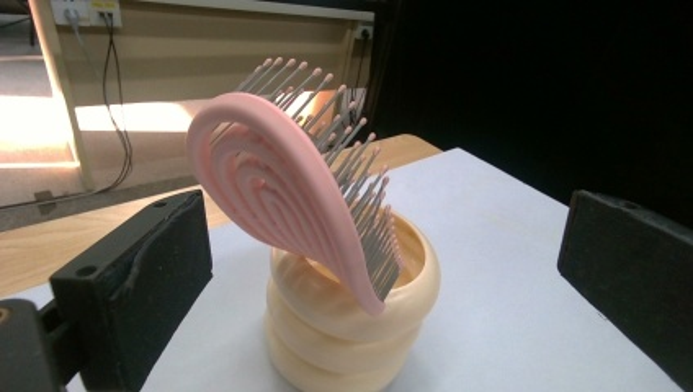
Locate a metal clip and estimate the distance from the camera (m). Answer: I don't see any metal clip in this image.
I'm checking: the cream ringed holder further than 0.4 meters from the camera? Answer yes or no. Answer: no
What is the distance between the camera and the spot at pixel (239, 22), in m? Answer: That's 1.38 meters.
